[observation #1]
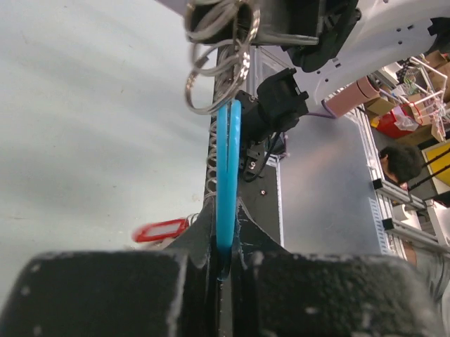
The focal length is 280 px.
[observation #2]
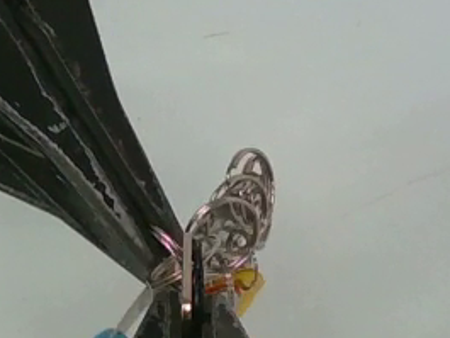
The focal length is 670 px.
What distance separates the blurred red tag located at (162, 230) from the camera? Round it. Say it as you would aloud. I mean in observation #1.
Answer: Fifteen inches
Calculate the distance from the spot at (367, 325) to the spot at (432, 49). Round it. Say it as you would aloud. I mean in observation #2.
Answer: Twelve inches
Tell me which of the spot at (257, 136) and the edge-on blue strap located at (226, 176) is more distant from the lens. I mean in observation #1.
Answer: The spot at (257, 136)
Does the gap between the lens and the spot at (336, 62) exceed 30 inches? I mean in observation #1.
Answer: No
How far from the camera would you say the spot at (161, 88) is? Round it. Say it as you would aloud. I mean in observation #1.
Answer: Nineteen inches
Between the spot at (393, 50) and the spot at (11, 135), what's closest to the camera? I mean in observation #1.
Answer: The spot at (11, 135)
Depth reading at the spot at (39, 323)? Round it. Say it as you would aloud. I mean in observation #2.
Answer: Seventeen inches
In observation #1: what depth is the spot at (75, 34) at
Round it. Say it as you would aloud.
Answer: Seventeen inches
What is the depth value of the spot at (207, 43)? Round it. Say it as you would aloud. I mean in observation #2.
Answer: Twenty-four inches
